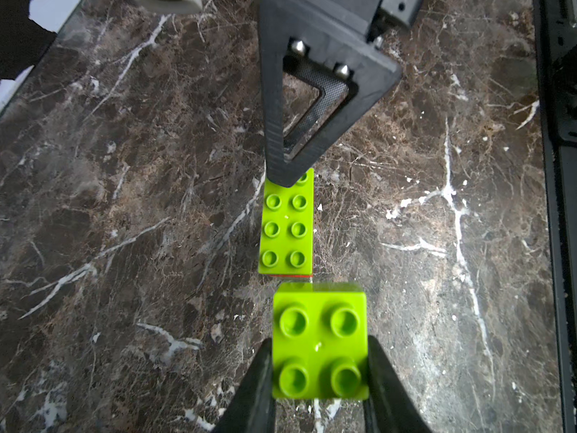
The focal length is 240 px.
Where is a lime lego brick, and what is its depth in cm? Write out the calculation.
Position in the image: (321, 331)
Edges: (272, 340), (367, 341)
Apparent size = √((367 - 272)² + (341 - 340)²) = 95 px
True size ≈ 3.0 cm
Distance from the camera = focal length × true size / apparent size = 240 × 3.0 / 95 = 7.6 cm
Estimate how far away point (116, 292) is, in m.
0.257
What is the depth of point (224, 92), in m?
0.336
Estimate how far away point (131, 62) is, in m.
0.354
